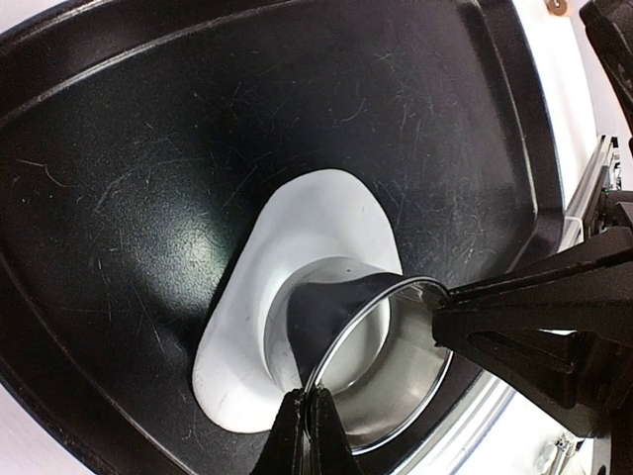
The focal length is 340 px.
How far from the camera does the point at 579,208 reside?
334 millimetres

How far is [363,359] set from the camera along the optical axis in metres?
0.140

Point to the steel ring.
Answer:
(401, 381)

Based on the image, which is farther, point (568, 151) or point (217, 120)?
point (568, 151)

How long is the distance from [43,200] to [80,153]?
0.019 meters

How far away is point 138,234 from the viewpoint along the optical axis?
0.102 metres

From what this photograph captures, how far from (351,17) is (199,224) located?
4.63 inches

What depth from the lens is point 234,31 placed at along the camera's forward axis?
111 mm

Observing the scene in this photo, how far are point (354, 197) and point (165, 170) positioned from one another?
3.00 inches

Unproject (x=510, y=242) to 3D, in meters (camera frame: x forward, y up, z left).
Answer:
(0.228, -0.008, -0.158)

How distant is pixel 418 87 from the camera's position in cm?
16.2

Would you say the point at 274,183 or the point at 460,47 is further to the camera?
the point at 460,47

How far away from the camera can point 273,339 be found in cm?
11.8

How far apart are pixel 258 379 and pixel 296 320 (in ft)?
0.118

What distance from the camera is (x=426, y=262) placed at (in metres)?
0.175

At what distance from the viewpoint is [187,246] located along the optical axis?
111 mm

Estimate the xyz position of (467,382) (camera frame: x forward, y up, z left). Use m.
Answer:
(0.215, -0.112, -0.120)

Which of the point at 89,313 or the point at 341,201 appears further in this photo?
the point at 341,201
